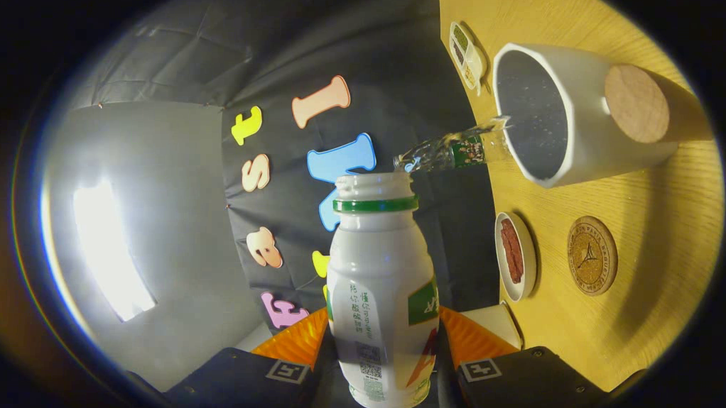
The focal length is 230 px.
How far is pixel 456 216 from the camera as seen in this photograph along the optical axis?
68.9 cm

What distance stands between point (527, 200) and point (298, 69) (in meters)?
0.968

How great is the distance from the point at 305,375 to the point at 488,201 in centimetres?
72.0

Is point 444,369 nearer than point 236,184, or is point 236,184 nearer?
point 444,369

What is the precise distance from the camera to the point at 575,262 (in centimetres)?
16.9

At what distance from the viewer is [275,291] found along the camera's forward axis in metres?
1.035

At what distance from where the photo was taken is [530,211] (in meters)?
0.304

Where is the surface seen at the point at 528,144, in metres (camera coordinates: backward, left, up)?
(-0.104, -0.092, 0.041)

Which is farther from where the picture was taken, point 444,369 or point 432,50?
point 432,50

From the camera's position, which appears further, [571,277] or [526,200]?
[526,200]

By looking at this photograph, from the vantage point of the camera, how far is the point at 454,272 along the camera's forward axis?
2.321 ft

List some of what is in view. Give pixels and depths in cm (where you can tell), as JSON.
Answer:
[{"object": "white bottle", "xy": [381, 290], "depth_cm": 8.3}, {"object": "small dish", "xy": [513, 255]}, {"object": "cup", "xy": [571, 116]}]

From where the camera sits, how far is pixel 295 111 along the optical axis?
0.838m

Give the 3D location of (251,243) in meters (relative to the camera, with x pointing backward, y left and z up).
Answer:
(-1.039, 0.555, -0.214)

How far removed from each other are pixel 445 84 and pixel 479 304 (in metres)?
0.882

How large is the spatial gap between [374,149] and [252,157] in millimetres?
576

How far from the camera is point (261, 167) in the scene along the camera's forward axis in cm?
94.1

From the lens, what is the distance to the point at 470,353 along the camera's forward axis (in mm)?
69
